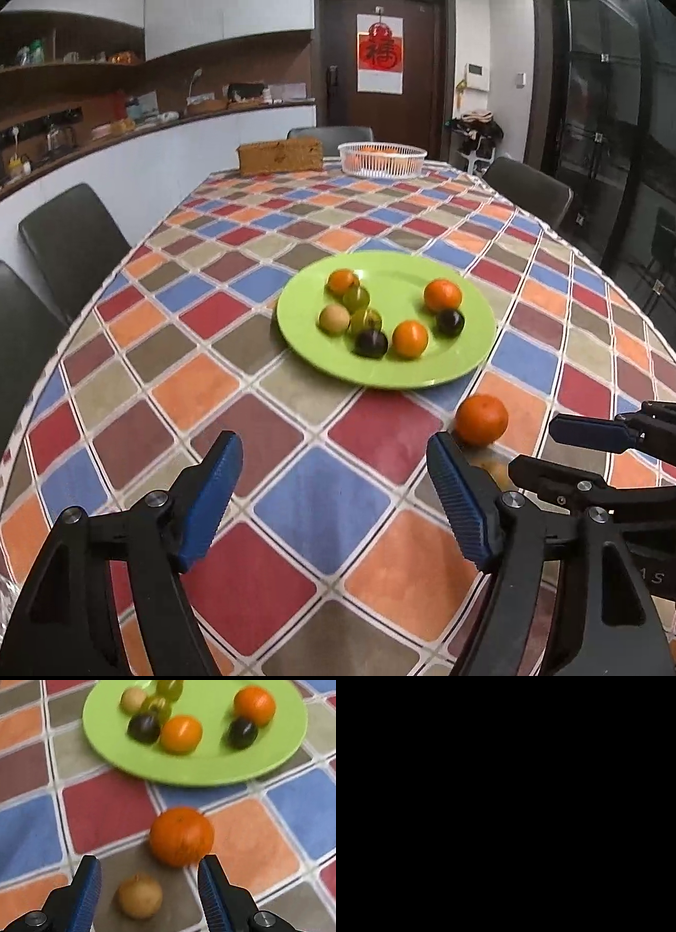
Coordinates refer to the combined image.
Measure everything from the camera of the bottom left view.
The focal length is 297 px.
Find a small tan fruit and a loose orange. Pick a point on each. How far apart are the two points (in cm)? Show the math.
Small tan fruit: at (140, 896), depth ≈ 15.9 cm
Loose orange: at (181, 836), depth ≈ 17.1 cm
Difference in the image plane ≈ 4.0 cm
Depth difference = 17.1 - 15.9 = 1.2 cm
Total distance = sqrt(difference in the image plane^2 + depth difference^2) = sqrt(4.0^2 + 1.2^2) = 4.2 cm
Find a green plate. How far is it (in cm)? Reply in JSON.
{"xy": [284, 721], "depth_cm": 24.9}
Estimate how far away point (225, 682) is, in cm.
31.2
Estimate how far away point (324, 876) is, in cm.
17.1
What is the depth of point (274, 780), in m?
0.228
